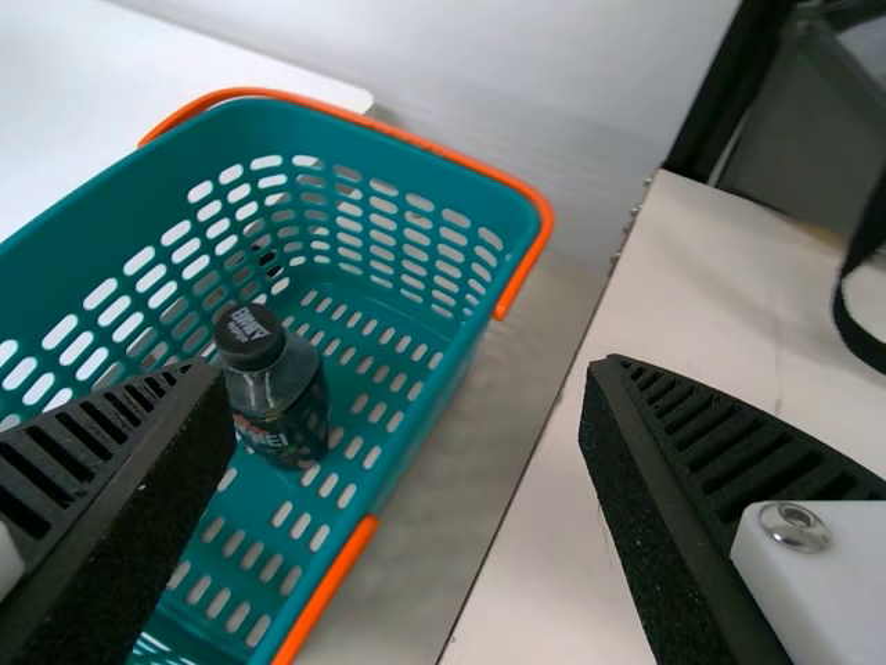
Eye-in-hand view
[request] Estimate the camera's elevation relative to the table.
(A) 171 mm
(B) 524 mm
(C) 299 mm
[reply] C
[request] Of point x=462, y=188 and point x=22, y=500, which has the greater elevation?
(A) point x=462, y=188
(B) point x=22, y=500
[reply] B
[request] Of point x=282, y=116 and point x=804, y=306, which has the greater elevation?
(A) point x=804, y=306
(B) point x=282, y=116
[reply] B
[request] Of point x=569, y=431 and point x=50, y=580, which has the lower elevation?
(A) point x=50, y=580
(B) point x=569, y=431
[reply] B
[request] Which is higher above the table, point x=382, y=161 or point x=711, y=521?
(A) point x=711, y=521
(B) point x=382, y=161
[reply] A
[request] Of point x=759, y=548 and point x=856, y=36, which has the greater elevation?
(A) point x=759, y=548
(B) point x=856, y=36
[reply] A
